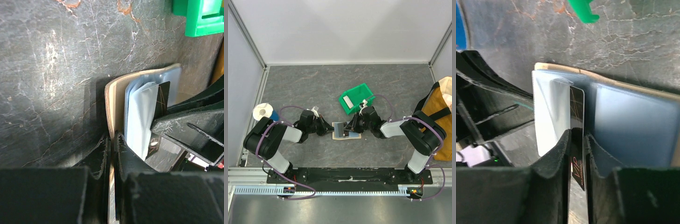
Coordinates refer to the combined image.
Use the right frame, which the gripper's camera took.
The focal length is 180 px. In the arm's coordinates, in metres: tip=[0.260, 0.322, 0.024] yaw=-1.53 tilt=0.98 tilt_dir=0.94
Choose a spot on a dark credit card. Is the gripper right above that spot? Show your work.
Dark credit card: pixel (577, 105)
Where the gripper would land: (577, 134)
Error right in the image ≈ 0.002 m
Error up in the image ≈ 0.026 m
Image right, in the arm's axes = (cos(yaw), sin(yaw)) = (cos(-1.53), sin(-1.53)) = (0.041, -0.999)
Image up, in the arm's axes = (-sin(yaw), cos(yaw)) = (0.999, 0.041)
Move = error right × image right + error up × image up = 0.002 × (0.041, -0.999) + 0.026 × (0.999, 0.041) = (0.026, -0.001) m
New position = tip + move = (0.260, 0.322) + (0.026, -0.001) = (0.286, 0.321) m
Distance to move = √(0.026² + (-0.001)²) = 0.026 m
Lined up (within 0.02 m)? 0.026 ≥ 0.02, so no
